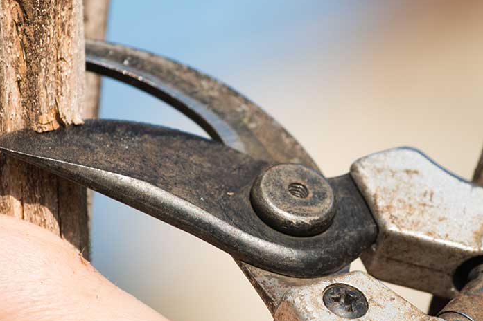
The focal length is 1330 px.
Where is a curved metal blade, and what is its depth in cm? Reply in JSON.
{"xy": [194, 189], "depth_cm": 25.5}
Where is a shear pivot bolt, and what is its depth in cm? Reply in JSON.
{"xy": [294, 199], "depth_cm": 26.3}
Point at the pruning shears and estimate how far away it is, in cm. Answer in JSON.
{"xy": [315, 244], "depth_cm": 26.1}
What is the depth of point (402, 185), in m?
0.277
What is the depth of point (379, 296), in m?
0.248
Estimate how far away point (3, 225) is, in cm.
24.0
